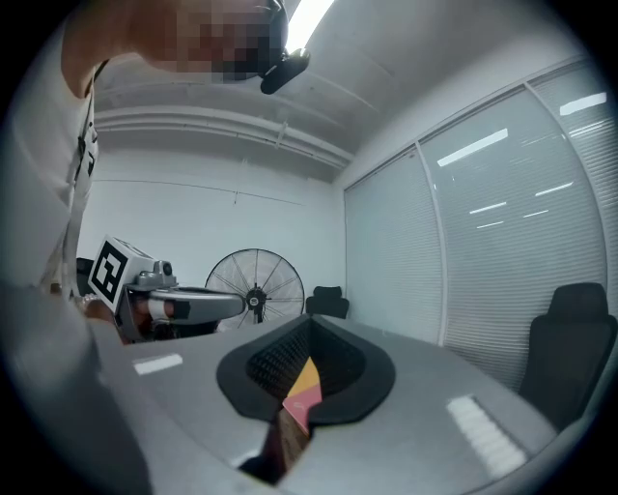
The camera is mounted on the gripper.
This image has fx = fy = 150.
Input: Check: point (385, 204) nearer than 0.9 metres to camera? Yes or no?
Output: no
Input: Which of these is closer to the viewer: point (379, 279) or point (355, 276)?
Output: point (379, 279)
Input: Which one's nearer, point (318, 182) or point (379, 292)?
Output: point (379, 292)
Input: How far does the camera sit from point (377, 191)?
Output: 1.43 metres
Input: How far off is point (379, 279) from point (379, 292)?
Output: 0.12 metres
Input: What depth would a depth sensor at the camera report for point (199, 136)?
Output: 1.48 metres
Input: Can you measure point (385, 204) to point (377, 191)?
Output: 0.20 metres
